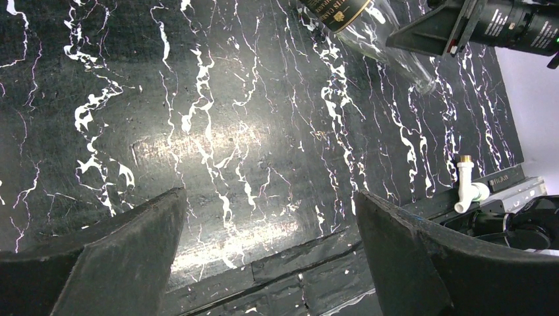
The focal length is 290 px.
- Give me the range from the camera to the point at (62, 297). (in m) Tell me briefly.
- The z-distance from the camera to the point at (62, 297) is 0.061 m.
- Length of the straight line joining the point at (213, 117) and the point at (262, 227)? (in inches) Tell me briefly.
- The distance separating the point at (213, 117) and the point at (262, 227) is roughly 6.0 in.
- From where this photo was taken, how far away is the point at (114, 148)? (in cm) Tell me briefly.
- Seen from the camera, the point at (114, 148) lies at a depth of 30.7 cm.
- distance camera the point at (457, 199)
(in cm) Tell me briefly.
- From the viewpoint of this photo, the point at (457, 199) is 55.9 cm away.
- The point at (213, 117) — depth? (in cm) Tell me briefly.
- The distance between the lens and the point at (213, 117) is 35.9 cm.
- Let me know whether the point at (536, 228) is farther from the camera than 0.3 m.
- yes
